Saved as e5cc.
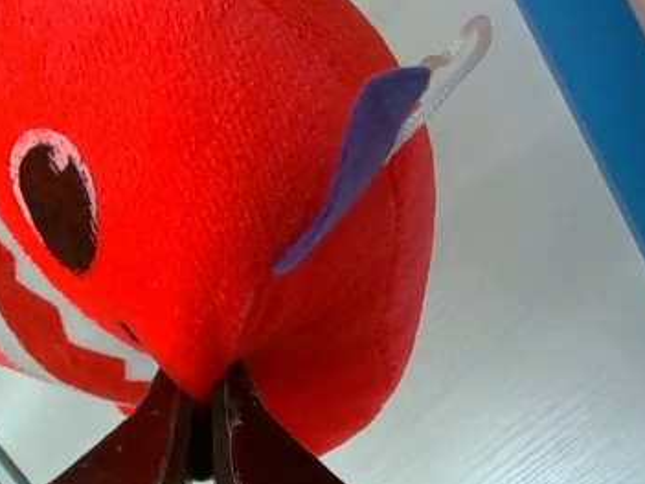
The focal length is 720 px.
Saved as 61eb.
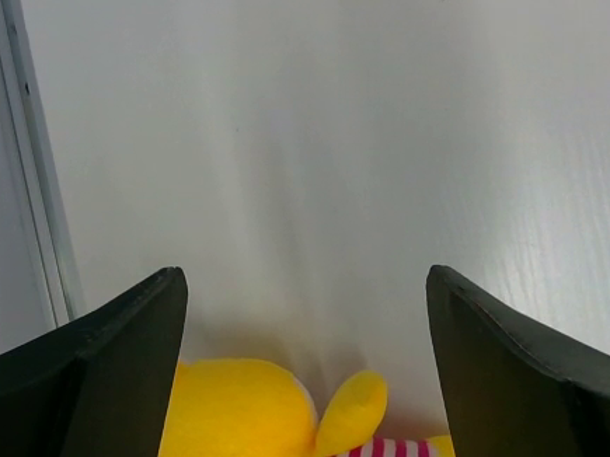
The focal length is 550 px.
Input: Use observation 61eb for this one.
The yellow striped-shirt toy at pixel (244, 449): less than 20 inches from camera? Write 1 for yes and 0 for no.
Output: 1
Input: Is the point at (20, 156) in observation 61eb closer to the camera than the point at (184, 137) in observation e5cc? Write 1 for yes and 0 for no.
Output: 0
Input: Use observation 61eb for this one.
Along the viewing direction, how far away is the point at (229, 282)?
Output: 13.5 inches.
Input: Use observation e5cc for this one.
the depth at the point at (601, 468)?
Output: 14.6 inches.
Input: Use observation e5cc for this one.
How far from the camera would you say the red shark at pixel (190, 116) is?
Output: 4.3 inches.
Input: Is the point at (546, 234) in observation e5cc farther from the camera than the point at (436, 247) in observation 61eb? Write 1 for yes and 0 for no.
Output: 1
